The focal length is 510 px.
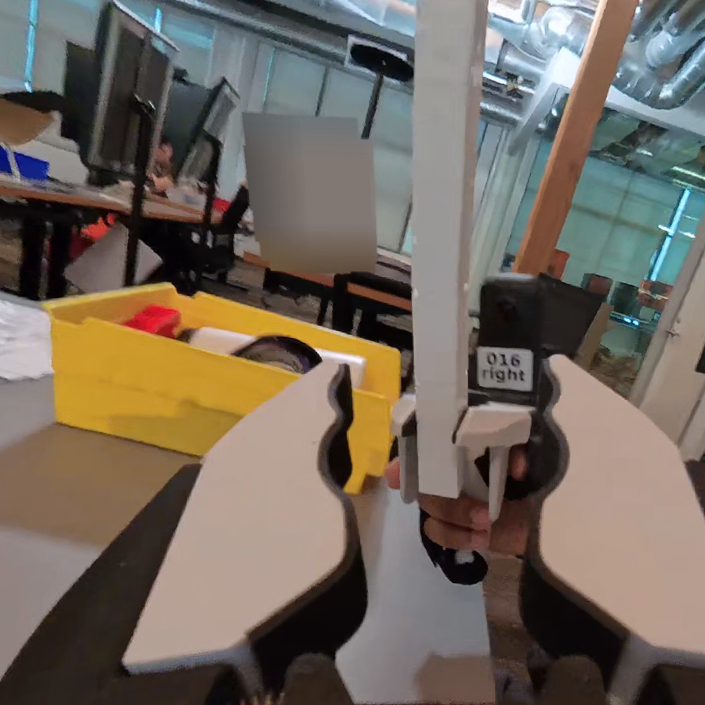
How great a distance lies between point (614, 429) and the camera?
89 millimetres

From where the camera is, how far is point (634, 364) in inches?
166.41

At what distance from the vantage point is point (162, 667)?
0.063 m

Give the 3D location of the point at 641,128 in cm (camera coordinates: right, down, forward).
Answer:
(286.3, -216.9, 472.1)

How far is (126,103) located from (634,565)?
1445 millimetres

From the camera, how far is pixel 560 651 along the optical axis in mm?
64

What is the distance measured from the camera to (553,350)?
2446mm

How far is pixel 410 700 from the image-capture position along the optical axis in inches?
10.18

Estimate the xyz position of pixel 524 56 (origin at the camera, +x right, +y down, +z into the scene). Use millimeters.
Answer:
(1608, -2623, 4615)

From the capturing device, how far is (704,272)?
10.858 feet

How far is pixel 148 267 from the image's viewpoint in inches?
133.42

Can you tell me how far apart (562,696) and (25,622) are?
1.004 feet
